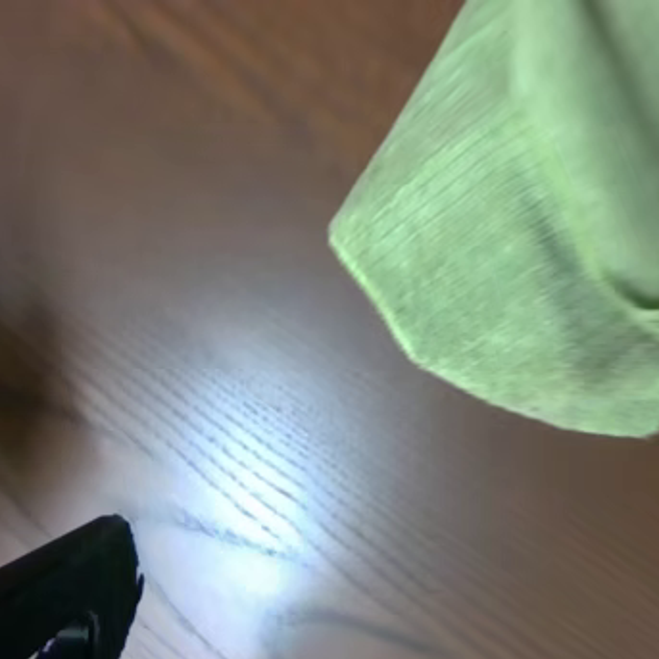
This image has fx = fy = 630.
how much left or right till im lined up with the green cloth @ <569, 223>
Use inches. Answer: right by 2.5 in
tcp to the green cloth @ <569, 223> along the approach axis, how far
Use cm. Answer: 20.7 cm
